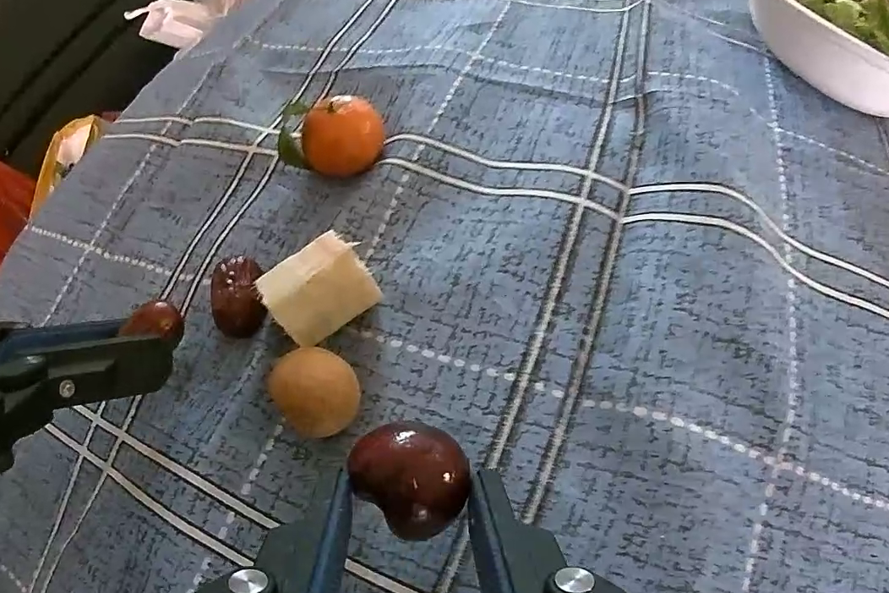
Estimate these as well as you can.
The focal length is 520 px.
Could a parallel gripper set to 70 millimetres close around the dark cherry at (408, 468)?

Yes

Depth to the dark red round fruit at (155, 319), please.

162 millimetres

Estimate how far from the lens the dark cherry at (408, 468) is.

117 millimetres

